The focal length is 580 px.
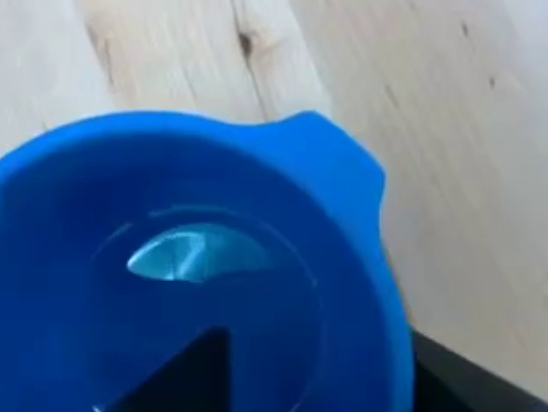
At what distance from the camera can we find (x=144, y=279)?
127 millimetres

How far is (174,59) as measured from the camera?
0.136 m

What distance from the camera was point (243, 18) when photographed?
13.5 centimetres

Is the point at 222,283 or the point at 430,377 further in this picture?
the point at 222,283

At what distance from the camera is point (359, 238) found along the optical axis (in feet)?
0.278

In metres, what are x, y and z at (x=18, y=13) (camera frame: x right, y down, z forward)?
(-0.061, -0.046, 0.139)

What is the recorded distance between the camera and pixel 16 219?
100 millimetres

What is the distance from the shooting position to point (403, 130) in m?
0.131

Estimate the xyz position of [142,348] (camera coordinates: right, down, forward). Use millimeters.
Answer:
(-30, 32, 127)

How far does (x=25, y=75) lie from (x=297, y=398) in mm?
99

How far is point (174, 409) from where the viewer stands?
0.069 meters

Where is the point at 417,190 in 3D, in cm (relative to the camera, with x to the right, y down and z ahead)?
(3.2, -0.3, 13.0)

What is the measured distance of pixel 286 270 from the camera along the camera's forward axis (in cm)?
12.4

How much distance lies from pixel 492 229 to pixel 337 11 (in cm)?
6.0

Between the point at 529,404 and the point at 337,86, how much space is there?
3.23 inches

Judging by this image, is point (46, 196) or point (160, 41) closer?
point (46, 196)

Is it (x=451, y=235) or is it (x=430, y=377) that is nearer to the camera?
(x=430, y=377)

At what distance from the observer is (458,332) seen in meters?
0.128

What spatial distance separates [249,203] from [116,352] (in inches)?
1.85

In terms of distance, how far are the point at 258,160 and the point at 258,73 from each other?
0.164 feet
